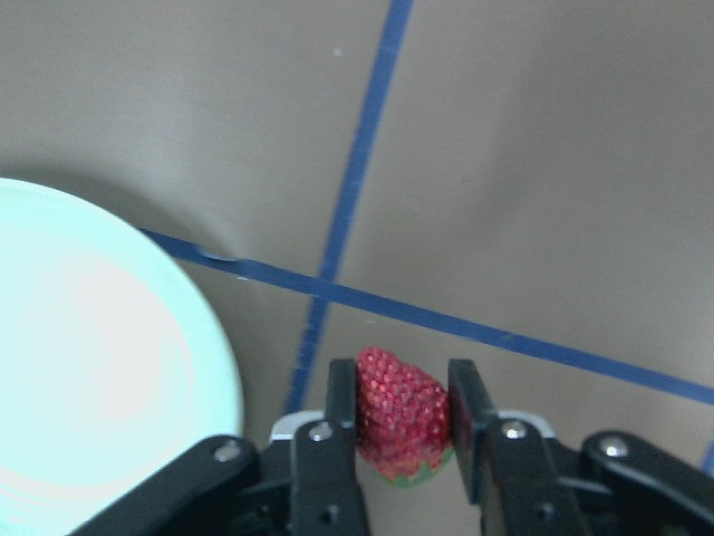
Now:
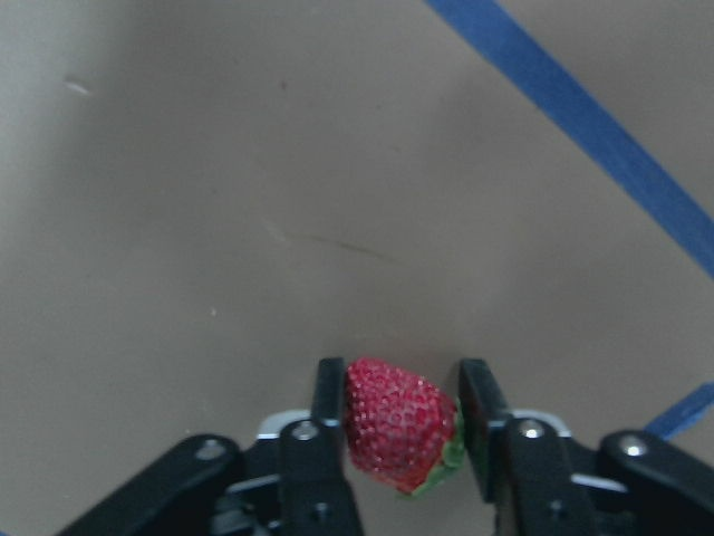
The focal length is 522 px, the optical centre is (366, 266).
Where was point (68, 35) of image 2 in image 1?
[242, 397]
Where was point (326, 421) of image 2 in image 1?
on the gripper
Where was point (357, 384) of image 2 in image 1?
moved
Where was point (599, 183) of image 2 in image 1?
[497, 384]
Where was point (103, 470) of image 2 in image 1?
out of view
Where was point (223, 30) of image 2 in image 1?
[312, 375]
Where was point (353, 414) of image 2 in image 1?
moved
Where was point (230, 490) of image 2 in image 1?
on the gripper
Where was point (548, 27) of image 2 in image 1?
[451, 333]
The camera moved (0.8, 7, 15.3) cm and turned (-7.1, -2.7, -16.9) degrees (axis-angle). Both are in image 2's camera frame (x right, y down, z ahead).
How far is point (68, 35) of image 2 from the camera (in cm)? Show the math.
In image 1: (242, 397)
Lens distortion: small
Without the rotation = (242, 397) rotated by (7.1, 2.7, 16.9) degrees = (247, 293)
Parallax in y = 293 - 35 = 258 px
Pixels from centre = 293 - 266 = 27 px
Depth = (focal length · move down - pixels from centre · move ahead) / parallax = (522 · 7 - 27 · 15.3) / 258 = (3654 - 413.1) / 258 = 3240.9 / 258 = 12.6 cm
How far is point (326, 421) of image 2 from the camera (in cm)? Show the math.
In image 1: it moves with the camera, so can't triangulate
Depth by eye ≈ 12.0 cm
